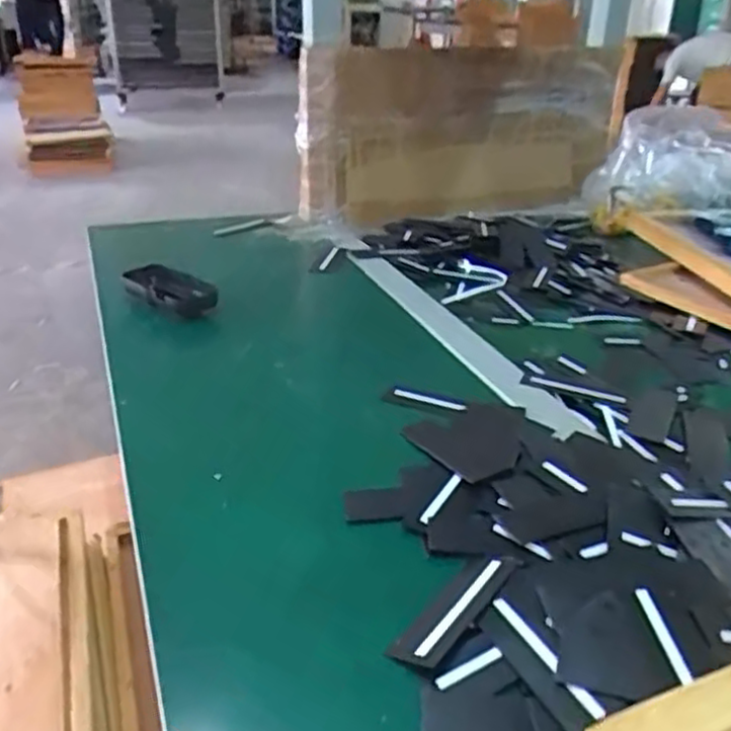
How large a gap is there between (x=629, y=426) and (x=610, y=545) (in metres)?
0.171

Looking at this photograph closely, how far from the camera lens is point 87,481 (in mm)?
1514

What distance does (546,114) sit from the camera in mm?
1180

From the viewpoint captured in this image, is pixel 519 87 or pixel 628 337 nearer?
pixel 628 337

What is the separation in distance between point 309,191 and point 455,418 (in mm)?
603

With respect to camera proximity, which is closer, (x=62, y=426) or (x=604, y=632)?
(x=604, y=632)

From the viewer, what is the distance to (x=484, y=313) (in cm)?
81.8

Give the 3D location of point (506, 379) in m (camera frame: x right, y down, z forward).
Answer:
(0.125, 0.012, 0.652)

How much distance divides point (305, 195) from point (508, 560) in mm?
772

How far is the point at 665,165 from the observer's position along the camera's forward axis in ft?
4.211

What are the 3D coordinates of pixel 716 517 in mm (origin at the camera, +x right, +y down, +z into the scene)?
(218, 95, 457)

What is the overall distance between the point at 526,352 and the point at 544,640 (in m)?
0.390

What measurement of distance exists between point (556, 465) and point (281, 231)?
642mm

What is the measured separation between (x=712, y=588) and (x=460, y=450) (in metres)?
0.194

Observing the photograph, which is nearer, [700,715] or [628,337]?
[700,715]

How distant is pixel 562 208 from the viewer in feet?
4.048

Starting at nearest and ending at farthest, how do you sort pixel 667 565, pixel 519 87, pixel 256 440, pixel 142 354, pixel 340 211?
1. pixel 667 565
2. pixel 256 440
3. pixel 142 354
4. pixel 340 211
5. pixel 519 87

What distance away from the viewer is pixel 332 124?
1043mm

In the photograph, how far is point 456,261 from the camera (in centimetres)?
94.9

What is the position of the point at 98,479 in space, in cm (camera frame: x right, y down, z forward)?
(-54.7, 23.4, 151.1)

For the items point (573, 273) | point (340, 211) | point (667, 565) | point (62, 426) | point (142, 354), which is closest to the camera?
point (667, 565)

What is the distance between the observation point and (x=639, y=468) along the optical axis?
51.7 cm

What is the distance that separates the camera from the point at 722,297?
809 millimetres
